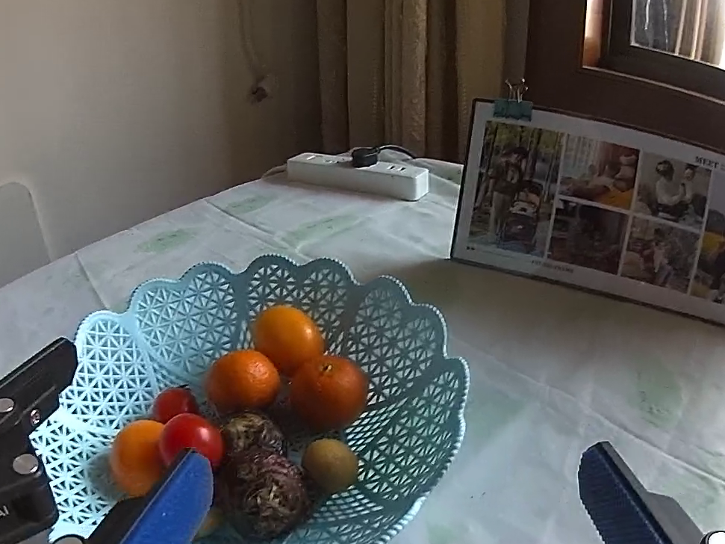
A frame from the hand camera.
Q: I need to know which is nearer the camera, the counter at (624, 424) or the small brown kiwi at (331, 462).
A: the small brown kiwi
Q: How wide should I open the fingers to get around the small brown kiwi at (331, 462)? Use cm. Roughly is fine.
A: 2 centimeters
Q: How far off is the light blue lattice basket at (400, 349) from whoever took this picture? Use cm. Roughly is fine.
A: 25 centimeters
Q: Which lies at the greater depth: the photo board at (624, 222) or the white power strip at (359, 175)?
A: the white power strip
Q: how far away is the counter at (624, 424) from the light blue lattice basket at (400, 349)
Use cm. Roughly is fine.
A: 14 centimeters
